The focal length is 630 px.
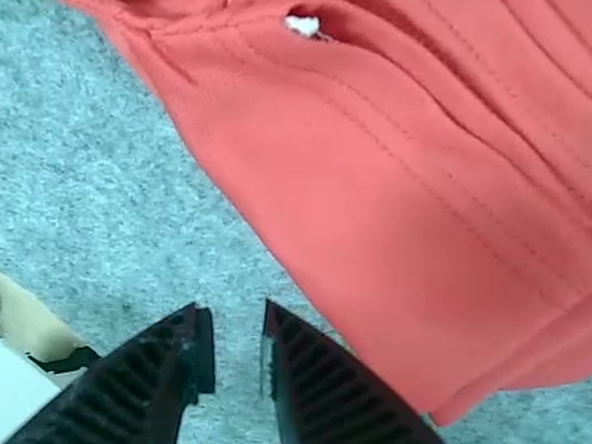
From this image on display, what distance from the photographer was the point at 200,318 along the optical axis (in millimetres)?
130

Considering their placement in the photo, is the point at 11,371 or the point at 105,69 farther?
the point at 11,371

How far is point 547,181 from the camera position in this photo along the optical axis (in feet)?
0.559

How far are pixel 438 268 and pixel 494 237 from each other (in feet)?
0.056

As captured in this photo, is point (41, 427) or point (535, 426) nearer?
point (41, 427)

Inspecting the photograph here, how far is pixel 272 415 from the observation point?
0.234 meters

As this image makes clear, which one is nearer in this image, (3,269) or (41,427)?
(41,427)

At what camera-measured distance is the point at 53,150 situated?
0.608 feet

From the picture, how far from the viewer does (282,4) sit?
15.6 centimetres

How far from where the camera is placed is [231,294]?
20.6 centimetres

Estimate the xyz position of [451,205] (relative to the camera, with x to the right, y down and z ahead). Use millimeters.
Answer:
(42, -4, 175)

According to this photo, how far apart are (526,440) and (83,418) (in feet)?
0.576

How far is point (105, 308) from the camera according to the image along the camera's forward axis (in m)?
0.215

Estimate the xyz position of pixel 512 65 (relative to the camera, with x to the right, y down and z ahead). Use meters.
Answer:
(0.052, -0.038, 0.159)

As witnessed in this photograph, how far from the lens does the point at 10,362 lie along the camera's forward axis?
224mm

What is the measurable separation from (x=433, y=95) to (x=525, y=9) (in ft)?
0.092
